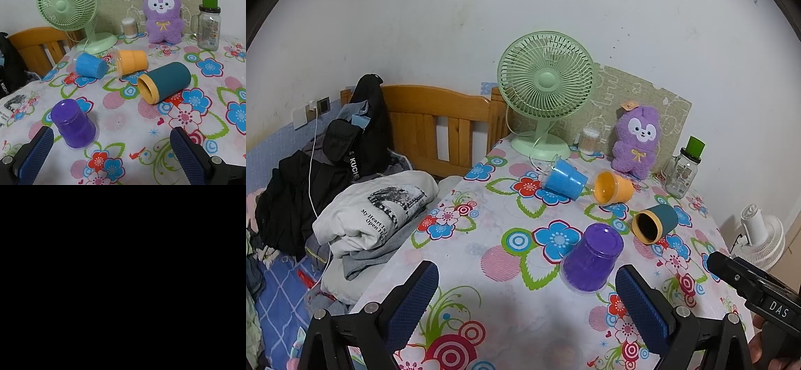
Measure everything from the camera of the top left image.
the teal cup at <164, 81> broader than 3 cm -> Yep.
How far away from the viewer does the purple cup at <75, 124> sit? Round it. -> I'd estimate 23 cm.
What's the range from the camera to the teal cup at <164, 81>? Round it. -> The teal cup at <164, 81> sits about 28 cm away.
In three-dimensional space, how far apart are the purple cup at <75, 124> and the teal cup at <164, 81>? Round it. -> I'd say 18 cm.
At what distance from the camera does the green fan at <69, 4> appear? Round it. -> Estimated at 39 cm.
